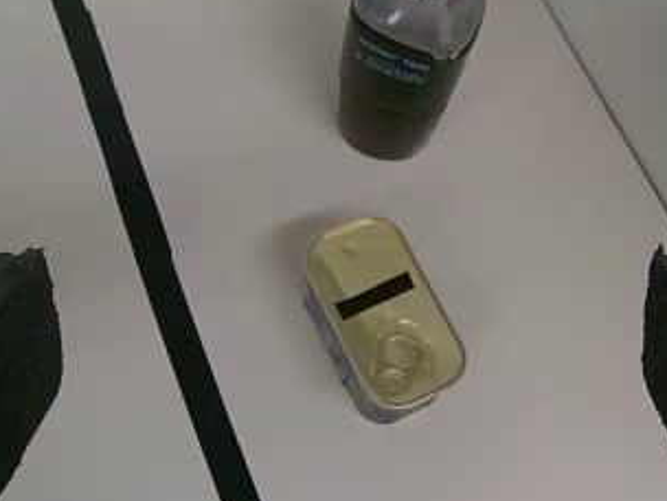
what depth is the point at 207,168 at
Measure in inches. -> The depth is 20.3 inches.
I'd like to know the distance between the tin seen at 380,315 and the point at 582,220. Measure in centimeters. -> 16.7 centimeters
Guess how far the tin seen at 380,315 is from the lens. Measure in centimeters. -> It's about 44.3 centimeters away.
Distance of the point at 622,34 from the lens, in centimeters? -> 53.9 centimeters or so.
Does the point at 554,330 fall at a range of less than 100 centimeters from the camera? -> yep
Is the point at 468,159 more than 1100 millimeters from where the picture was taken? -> nope
